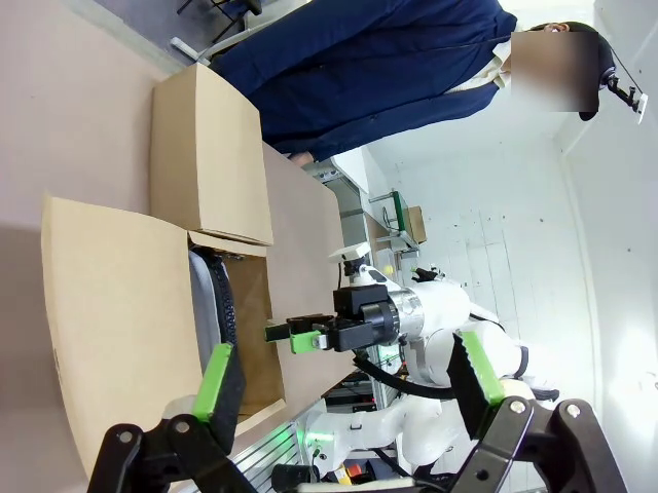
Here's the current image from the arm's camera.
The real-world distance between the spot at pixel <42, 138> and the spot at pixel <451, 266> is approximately 329.0 cm.
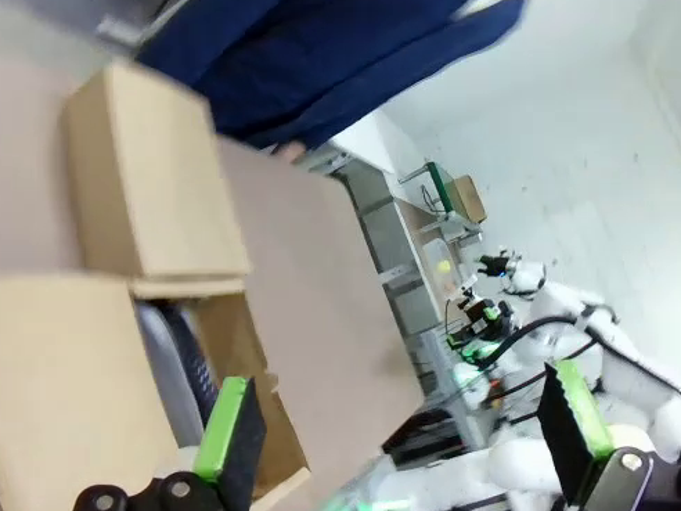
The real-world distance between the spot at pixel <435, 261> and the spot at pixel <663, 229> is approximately 181.2 cm.
